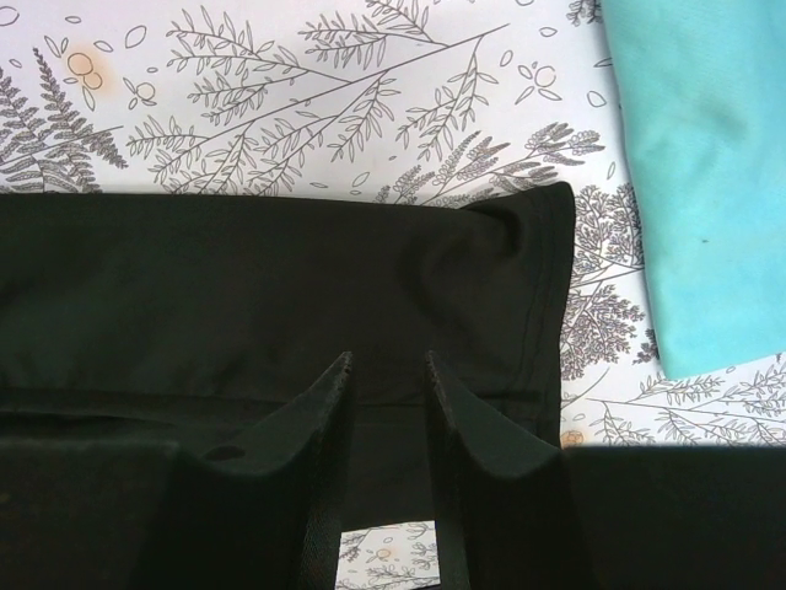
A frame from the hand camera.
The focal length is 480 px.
- distance, fingertips to the teal shirt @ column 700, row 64 (centimetres): 15.2
- the black cloth @ column 189, row 312 lateral offset relative to the gripper (centimetres): left by 9.3
